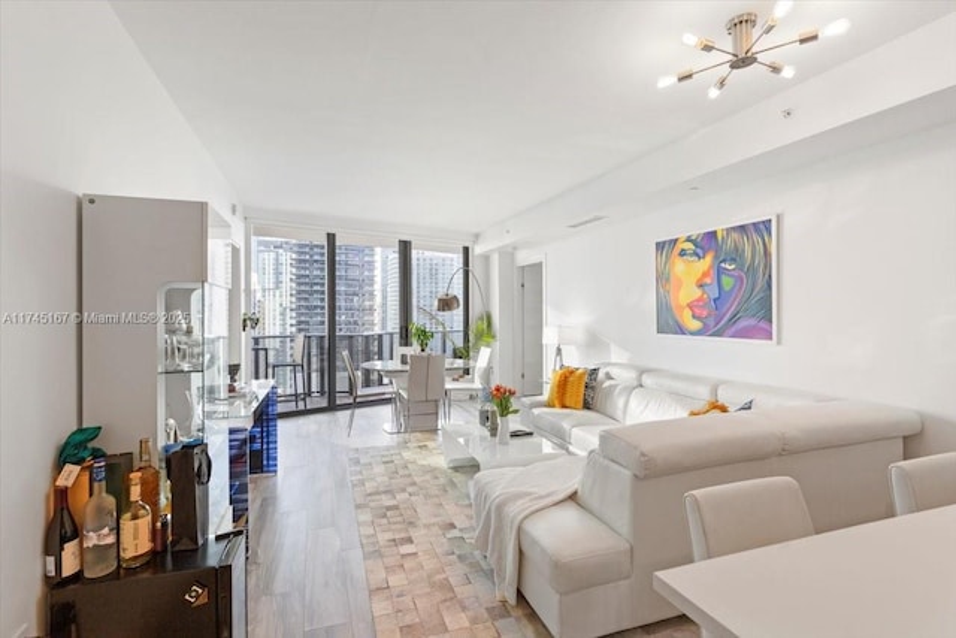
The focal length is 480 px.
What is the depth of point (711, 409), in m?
3.340
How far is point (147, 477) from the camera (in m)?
1.588
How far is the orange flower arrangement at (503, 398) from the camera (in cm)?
397.1
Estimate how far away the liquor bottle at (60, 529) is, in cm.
145.0
